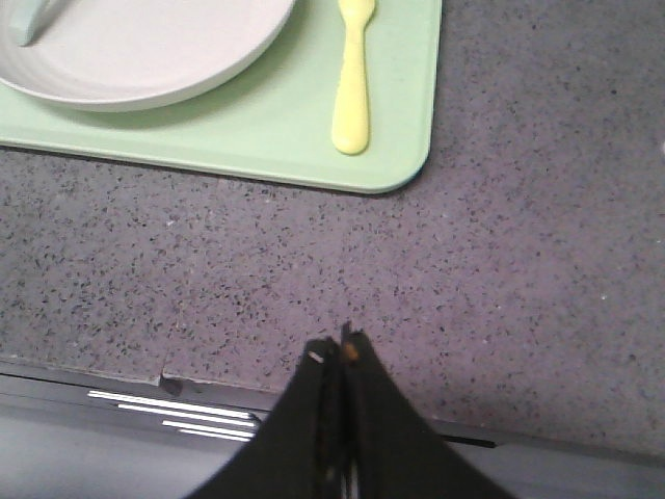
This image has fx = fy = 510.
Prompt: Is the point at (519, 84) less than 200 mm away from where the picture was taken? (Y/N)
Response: N

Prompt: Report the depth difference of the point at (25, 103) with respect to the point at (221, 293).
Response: approx. 52 mm

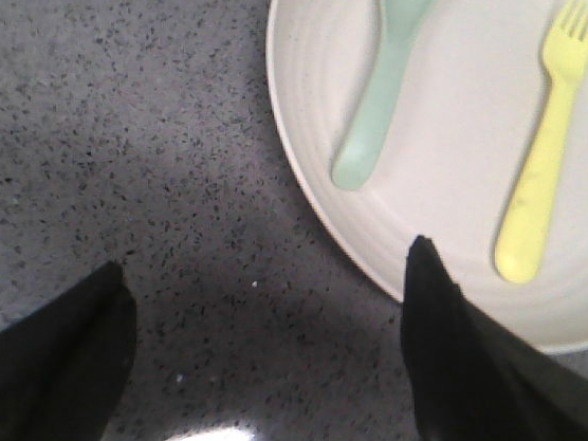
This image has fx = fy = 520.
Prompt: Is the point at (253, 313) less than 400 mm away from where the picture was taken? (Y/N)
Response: Y

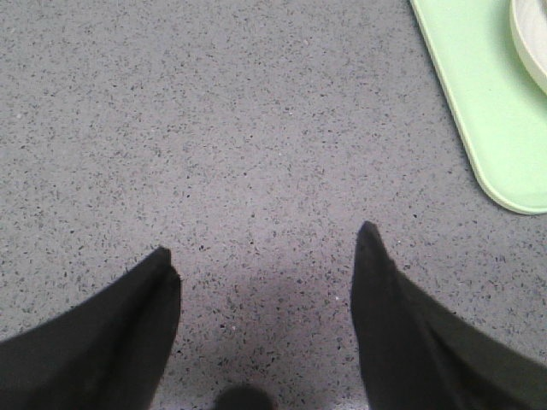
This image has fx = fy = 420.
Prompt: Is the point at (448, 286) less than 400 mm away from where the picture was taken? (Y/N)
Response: Y

